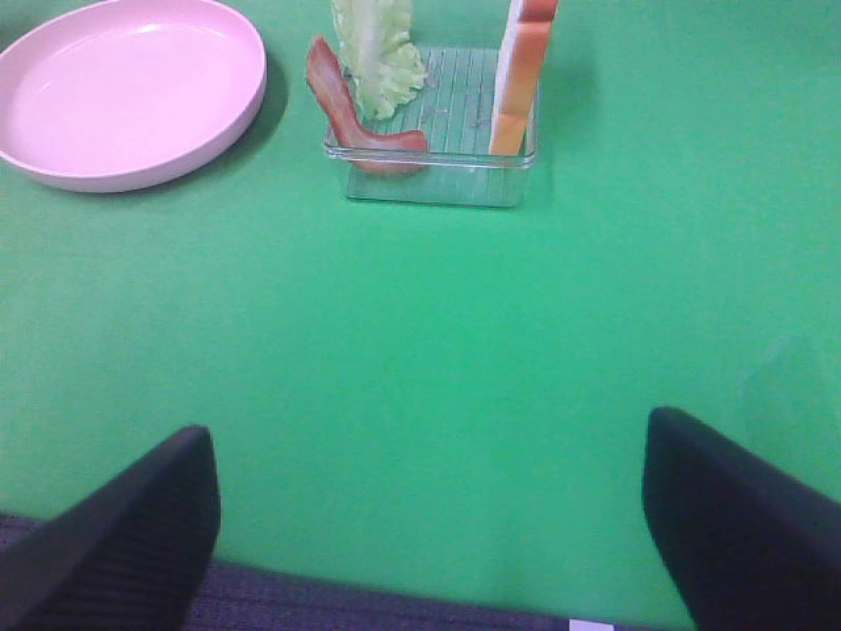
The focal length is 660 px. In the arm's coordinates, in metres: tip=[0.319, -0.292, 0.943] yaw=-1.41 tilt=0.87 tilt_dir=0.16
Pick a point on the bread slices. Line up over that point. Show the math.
Bread slices: at (524, 67)
Spot straight below the gripper: (404, 581)
Error right in the image: about 0.061 m
Error up in the image: about 0.246 m
Image right, in the arm's axes = (cos(yaw), sin(yaw)) = (cos(-1.41), sin(-1.41)) = (0.160, -0.987)
Image up, in the arm's axes = (-sin(yaw), cos(yaw)) = (0.987, 0.160)
Move = error right * image right + error up * image up = 0.061 * (0.160, -0.987) + 0.246 * (0.987, 0.160) = (0.253, -0.021) m
New position = tip + move = (0.319, -0.292) + (0.253, -0.021) = (0.572, -0.313) m
Length of the move = sqrt(0.253^2 + (-0.021)^2) = 0.254 m
Lined up before moving (within 0.02 m)? 0.254 >= 0.02, so no
